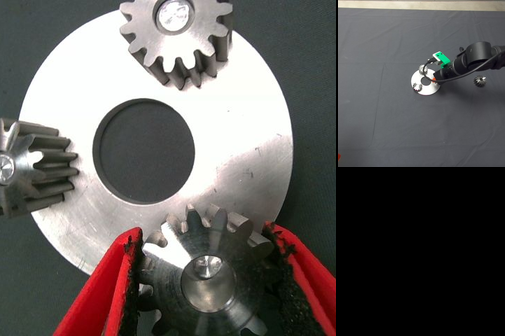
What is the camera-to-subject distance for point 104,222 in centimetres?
13.9

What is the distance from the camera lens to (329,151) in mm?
123

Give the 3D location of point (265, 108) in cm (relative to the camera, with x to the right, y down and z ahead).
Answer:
(4.5, -2.7, 12.1)

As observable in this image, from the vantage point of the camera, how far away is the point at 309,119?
0.124 metres

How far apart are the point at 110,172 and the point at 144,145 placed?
23 mm

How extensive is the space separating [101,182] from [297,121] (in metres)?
0.101

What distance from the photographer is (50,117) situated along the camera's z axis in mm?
141

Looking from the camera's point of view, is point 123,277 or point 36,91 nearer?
point 123,277

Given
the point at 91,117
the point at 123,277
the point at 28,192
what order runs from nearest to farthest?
the point at 123,277
the point at 28,192
the point at 91,117

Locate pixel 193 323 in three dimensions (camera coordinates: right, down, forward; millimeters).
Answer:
(7, 44, 75)

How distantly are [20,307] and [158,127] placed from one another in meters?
0.129

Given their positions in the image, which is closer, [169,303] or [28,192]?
[169,303]

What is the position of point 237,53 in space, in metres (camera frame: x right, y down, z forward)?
(0.032, -0.053, 0.121)

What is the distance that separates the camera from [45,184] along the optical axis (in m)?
0.122

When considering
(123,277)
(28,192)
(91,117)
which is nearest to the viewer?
(123,277)

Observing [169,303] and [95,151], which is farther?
[95,151]

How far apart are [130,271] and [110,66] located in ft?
0.326

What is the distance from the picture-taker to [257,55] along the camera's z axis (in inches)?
4.73

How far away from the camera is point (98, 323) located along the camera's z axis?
0.229ft

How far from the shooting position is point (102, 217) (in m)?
0.139

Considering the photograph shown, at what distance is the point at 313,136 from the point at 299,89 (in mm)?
23

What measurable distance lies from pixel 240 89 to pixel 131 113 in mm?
56

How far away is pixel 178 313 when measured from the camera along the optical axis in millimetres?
76
